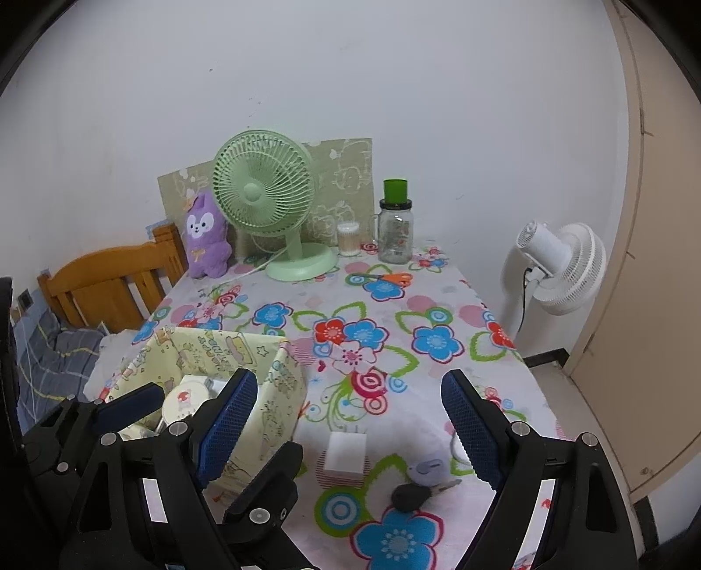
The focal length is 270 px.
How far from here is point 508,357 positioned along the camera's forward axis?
1.131 feet

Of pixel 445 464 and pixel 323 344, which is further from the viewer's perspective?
pixel 323 344

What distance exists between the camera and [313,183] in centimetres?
43.6

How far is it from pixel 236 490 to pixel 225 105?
0.749 metres

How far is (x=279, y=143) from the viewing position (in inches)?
15.17

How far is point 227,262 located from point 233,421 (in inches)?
27.12

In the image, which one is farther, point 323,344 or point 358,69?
point 358,69

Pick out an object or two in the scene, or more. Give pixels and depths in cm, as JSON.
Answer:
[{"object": "yellow fabric bin", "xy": [281, 395], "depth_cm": 24.5}, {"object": "white floor fan", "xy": [557, 263], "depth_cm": 56.6}, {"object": "white charger cube", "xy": [346, 452], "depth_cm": 23.6}]

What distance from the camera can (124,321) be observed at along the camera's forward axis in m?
0.765

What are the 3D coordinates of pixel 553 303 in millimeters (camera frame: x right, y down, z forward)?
(553, 8, 575)

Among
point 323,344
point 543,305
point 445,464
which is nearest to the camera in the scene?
point 445,464

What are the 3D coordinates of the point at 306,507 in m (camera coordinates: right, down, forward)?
(-0.041, 0.203, 0.205)

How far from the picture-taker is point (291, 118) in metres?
0.528

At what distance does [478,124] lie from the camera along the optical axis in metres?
0.539

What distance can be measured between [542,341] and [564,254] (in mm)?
678

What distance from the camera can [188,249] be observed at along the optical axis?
0.596m

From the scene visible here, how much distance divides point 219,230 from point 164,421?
0.476 meters

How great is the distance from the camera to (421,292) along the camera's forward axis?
1.650ft
